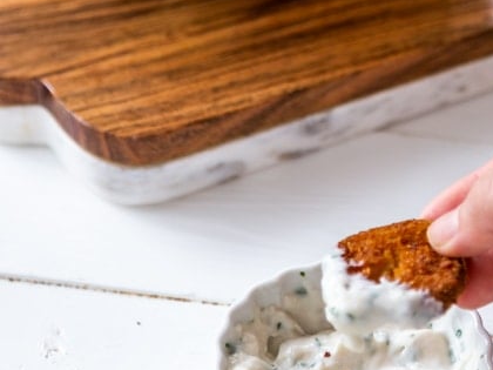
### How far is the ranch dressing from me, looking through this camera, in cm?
It's roughly 63.4 centimetres from the lens.

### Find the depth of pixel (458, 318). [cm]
That's 64.2 centimetres.

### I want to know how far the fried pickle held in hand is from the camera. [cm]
I'd estimate 63.0 centimetres.

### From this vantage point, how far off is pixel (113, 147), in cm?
The depth is 70.8 centimetres.

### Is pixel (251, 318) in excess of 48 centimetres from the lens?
Yep.

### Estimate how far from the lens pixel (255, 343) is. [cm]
I'd say 63.6 centimetres.

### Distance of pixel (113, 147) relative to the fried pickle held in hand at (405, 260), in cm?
It comes to 12.6 centimetres.

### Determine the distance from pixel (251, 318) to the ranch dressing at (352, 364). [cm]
About 3.4 centimetres.

